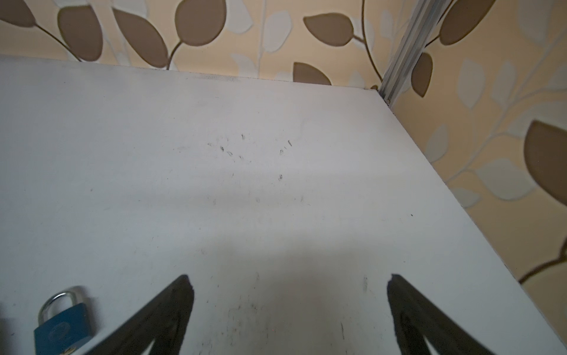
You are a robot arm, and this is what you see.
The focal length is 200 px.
The forward offset of the padlock at (62, 333) from the gripper's fingertips along the approach axis is 1.3 cm.
To face the padlock at (62, 333) head-on, the arm should shift in its camera frame down.
Centering the tool tip on the padlock at (62, 333) calls for a sideways translation of 15.1 cm left.
